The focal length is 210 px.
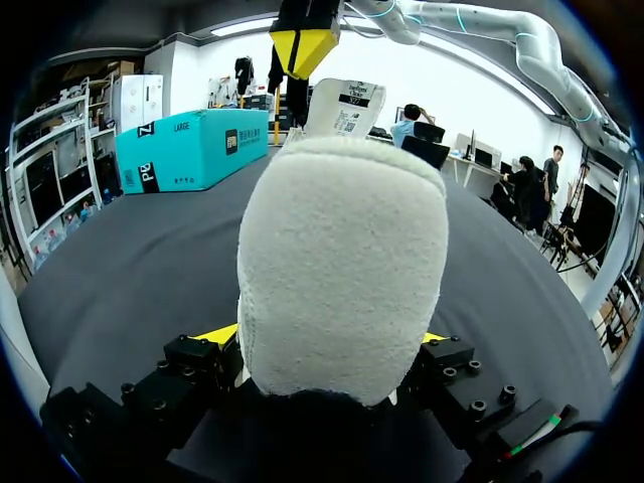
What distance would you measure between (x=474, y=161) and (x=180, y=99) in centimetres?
460.7

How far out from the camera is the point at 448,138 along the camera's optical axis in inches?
102.81

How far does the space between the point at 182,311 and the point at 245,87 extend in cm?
268.3

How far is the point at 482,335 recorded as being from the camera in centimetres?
12.7

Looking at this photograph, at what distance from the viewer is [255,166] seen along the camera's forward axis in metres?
0.51

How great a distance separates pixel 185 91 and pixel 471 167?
175.37 inches

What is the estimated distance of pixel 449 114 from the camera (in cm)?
237.8

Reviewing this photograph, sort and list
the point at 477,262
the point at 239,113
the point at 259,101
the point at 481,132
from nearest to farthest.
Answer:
the point at 477,262
the point at 239,113
the point at 259,101
the point at 481,132

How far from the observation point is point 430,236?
48 millimetres

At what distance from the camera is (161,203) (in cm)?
30.1

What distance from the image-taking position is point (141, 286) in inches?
5.73

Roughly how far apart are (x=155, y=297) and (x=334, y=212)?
179mm

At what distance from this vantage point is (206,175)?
13.48 inches

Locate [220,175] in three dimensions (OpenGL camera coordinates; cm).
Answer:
(-20.9, 14.9, -39.4)

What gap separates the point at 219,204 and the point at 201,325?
22.0cm

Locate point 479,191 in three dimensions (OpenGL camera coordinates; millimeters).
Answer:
(2864, 986, -2950)

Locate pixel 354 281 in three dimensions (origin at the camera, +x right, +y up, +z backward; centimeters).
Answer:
(0.8, -0.8, -5.0)

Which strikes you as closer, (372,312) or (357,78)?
(372,312)

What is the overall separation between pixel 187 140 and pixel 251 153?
251 millimetres

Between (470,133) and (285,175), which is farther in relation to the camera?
(470,133)

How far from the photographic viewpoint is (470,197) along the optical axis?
0.47 meters

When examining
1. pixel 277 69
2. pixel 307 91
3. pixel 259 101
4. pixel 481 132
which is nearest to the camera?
pixel 277 69
